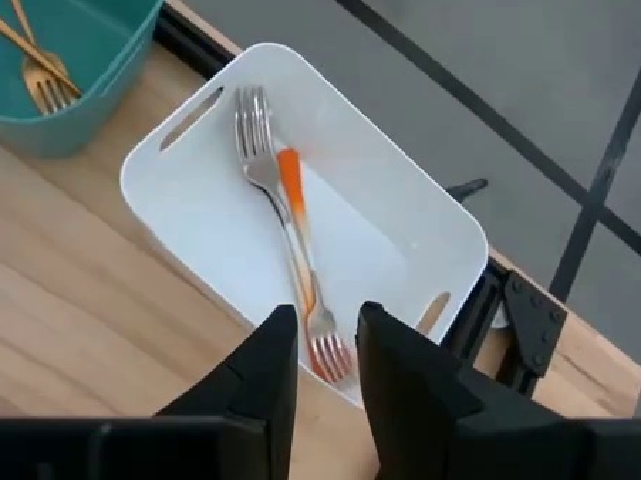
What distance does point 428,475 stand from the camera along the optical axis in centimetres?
7.1

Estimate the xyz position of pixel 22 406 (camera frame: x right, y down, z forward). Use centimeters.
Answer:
(-17.0, 9.5, 24.9)

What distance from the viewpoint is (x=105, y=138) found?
0.996ft

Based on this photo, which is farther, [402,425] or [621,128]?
[621,128]

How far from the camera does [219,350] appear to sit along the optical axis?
0.973 ft

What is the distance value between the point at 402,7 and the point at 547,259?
0.95 metres

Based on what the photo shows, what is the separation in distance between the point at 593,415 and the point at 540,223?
1.28 meters

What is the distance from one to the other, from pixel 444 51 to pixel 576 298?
0.92 metres

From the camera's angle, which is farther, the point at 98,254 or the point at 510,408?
the point at 98,254

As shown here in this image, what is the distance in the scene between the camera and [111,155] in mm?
302

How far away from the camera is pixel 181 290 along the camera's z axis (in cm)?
29.7

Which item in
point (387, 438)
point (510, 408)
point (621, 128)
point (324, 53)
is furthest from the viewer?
point (621, 128)

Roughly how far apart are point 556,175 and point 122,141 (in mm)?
1629

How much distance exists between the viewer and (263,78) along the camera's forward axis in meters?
0.29

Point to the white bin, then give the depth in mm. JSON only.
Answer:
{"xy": [434, 217], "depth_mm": 310}

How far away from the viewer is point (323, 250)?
33.2 centimetres

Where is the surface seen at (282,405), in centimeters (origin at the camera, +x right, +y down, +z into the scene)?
(-0.6, 2.7, 7.5)

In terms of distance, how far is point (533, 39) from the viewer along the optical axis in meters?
1.76
